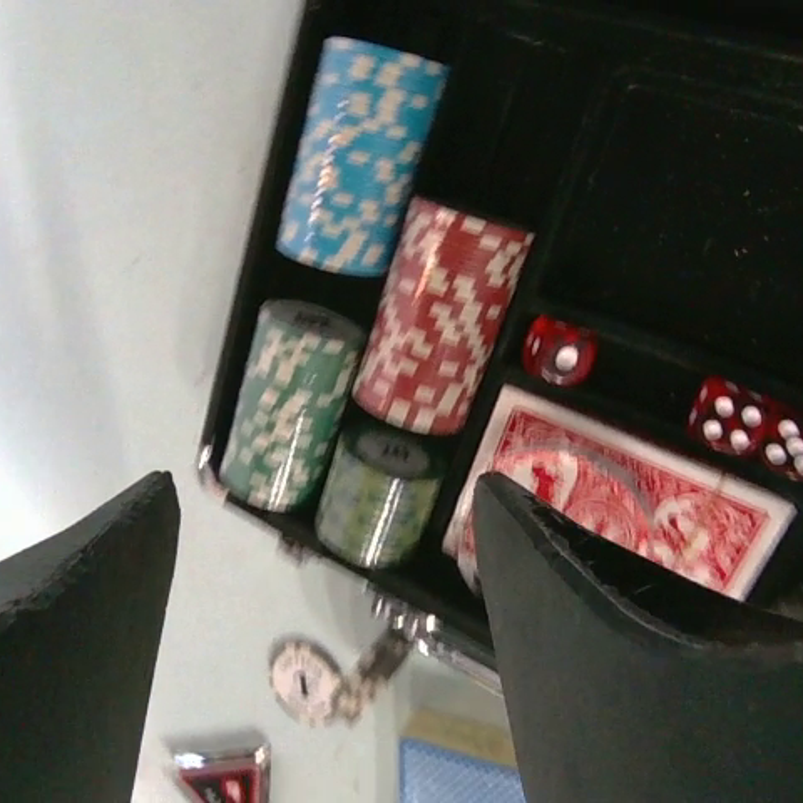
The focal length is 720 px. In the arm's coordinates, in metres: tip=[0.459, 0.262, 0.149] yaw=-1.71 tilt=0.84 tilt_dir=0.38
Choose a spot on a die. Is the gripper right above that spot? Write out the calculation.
Die: pixel (557, 355)
Where the gripper would land: (475, 406)
Gap right in the picture ~ 0.025 m
Gap up in the picture ~ 0.018 m
Picture right, in the arm's axes = (cos(yaw), sin(yaw)) = (cos(-1.71), sin(-1.71)) = (-0.139, -0.990)
Picture up, in the arm's axes = (-sin(yaw), cos(yaw)) = (0.990, -0.139)
Move = gap right * picture right + gap up * picture up = 0.025 * (-0.139, -0.990) + 0.018 * (0.990, -0.139) = (0.014, -0.027) m
Target = tip + move = (0.459, 0.262) + (0.014, -0.027) = (0.473, 0.235) m
Distance to move = sqrt(0.014**2 + (-0.027)**2) = 0.030 m
Lined up (within 0.02 m)? 0.030 >= 0.02, so no
